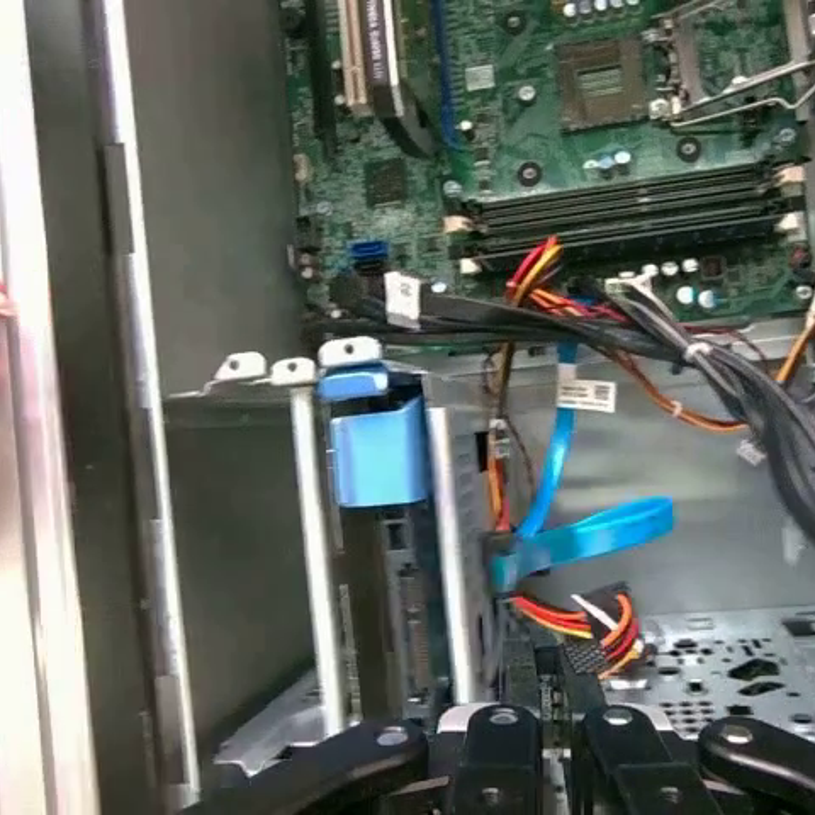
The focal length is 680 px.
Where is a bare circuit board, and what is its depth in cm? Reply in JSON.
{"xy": [466, 131], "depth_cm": 32.4}
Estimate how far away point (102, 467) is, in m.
0.186
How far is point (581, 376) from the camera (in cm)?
28.4
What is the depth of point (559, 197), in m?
0.315
